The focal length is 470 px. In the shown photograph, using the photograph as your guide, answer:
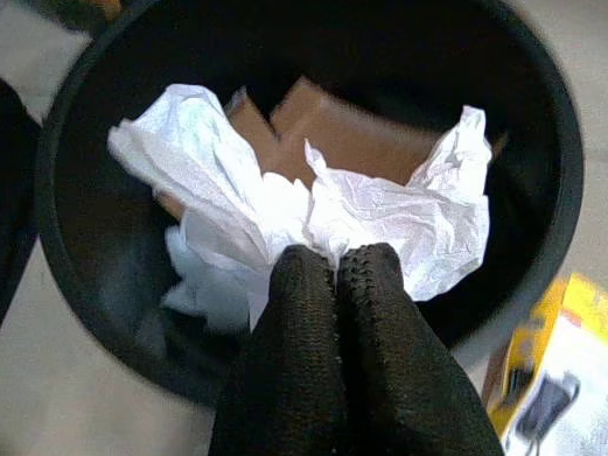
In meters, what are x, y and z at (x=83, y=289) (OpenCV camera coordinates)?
(-0.097, 0.027, 0.204)

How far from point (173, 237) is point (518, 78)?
224 mm

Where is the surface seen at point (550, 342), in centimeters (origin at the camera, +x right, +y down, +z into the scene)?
(20.3, 9.4, 38.5)

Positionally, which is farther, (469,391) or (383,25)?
(383,25)

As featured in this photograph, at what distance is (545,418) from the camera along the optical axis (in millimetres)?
363

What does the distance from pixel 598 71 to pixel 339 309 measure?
0.511 metres

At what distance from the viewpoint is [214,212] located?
109 millimetres

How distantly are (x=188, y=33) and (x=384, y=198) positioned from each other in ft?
0.685

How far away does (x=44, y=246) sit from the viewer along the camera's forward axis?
208 millimetres

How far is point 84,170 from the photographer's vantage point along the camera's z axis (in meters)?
0.248

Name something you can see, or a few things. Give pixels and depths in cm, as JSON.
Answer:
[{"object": "crumpled white tissue", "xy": [278, 205], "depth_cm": 11.2}, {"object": "black bin", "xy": [62, 153], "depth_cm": 23.0}]

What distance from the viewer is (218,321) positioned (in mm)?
291

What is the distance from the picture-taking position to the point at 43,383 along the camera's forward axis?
0.432 m

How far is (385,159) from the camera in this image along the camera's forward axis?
0.987ft

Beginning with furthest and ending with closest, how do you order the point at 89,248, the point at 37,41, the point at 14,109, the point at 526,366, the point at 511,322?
the point at 37,41 → the point at 14,109 → the point at 526,366 → the point at 89,248 → the point at 511,322

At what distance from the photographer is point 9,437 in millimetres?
420

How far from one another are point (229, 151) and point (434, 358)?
0.071 meters

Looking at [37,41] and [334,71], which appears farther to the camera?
[37,41]
